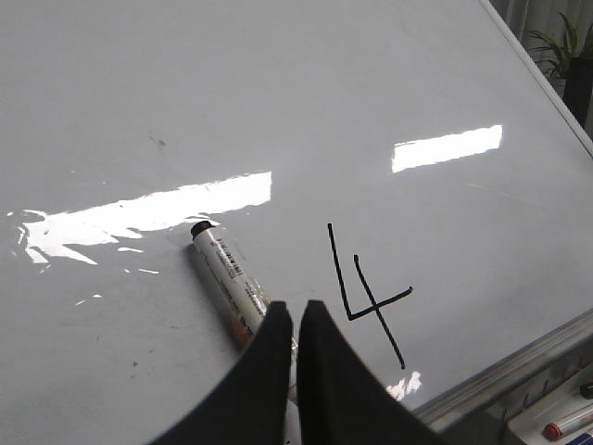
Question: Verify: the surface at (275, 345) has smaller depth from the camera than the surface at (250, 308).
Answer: Yep.

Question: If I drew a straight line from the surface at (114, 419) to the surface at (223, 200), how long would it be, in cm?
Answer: 13.9 centimeters.

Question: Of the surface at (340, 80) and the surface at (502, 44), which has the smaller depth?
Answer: The surface at (340, 80).

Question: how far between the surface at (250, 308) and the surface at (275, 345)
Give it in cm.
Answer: 17.5 centimeters.

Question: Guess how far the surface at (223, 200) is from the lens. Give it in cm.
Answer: 30.4 centimeters.

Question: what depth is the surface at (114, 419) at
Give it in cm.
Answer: 22.3 centimeters.

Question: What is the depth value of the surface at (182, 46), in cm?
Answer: 35.0 centimeters.

